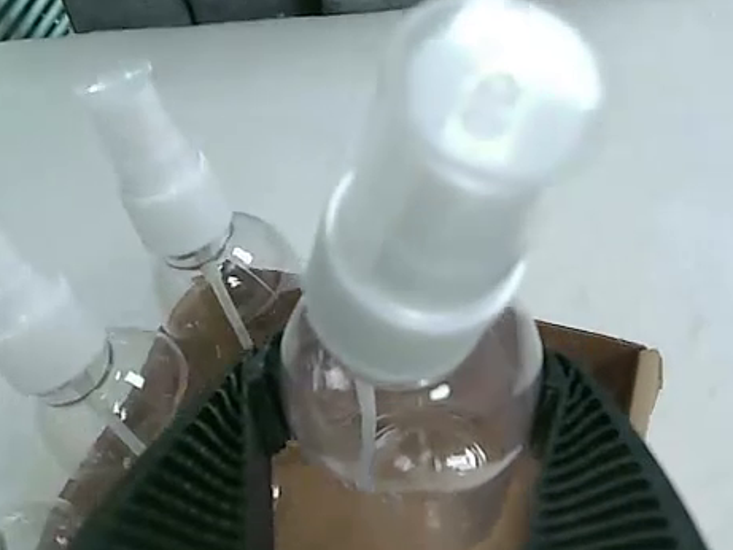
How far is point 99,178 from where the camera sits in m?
0.402

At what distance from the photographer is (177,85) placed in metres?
0.438

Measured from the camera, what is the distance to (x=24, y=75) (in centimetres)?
47.6

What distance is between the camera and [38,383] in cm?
17.2

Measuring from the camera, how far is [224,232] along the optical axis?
0.663 ft

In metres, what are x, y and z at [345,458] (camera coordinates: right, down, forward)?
(-0.004, 0.032, 0.123)

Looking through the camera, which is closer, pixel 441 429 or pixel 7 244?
pixel 441 429

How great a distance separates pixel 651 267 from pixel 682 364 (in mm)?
48

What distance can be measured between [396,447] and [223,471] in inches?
1.19

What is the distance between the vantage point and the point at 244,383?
125 mm

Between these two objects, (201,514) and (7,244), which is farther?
(7,244)

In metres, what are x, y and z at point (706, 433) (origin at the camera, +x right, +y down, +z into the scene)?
(0.114, 0.053, 0.232)

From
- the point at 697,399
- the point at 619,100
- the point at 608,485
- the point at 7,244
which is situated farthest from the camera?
the point at 619,100

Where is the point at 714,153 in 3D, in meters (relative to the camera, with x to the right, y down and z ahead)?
(0.154, -0.054, 0.309)

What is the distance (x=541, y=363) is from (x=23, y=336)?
0.370ft

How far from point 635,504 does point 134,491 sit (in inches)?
2.54

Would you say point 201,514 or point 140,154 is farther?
point 140,154

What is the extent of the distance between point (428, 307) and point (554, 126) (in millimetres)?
31

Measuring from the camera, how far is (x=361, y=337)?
107 mm

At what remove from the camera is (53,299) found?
172mm

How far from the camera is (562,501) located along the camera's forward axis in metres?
0.094

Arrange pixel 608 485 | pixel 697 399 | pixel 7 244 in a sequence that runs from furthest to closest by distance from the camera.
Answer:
pixel 697 399 > pixel 7 244 > pixel 608 485
